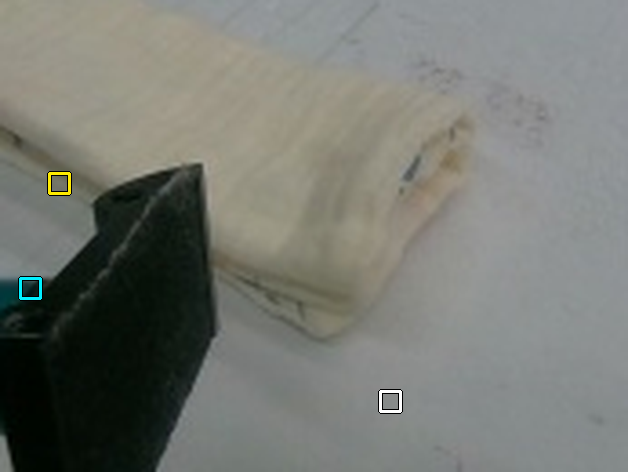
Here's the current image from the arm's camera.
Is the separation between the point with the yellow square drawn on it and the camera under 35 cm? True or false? true
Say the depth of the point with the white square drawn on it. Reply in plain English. Looking through the camera, the point with the white square drawn on it is about 17.1 cm away.
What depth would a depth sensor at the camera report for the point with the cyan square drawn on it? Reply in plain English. The scene depth at the point with the cyan square drawn on it is 8.2 cm.
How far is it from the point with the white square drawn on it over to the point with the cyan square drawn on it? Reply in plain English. The point with the cyan square drawn on it lies at a distance from the point with the white square drawn on it of about 10.4 cm.
